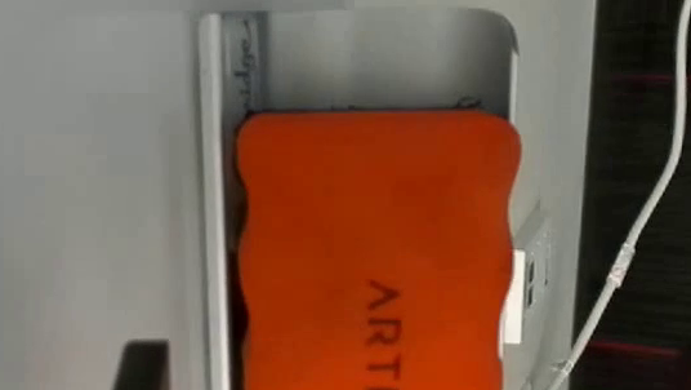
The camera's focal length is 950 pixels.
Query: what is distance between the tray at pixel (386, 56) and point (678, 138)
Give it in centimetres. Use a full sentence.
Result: Taking depth into account, the tray at pixel (386, 56) and point (678, 138) are 93.1 centimetres apart.
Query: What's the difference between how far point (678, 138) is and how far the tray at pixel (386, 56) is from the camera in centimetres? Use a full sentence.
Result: Measured from the camera, point (678, 138) sits behind the tray at pixel (386, 56) by 86.3 centimetres.
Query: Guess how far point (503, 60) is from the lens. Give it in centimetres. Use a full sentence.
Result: From the viewpoint of this photo, point (503, 60) is 21.3 centimetres away.
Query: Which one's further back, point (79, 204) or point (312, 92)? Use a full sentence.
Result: Between point (79, 204) and point (312, 92), the object deeper in the scene is point (312, 92).
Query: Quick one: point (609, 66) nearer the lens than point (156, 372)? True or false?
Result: False
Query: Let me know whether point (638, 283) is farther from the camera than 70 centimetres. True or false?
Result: True
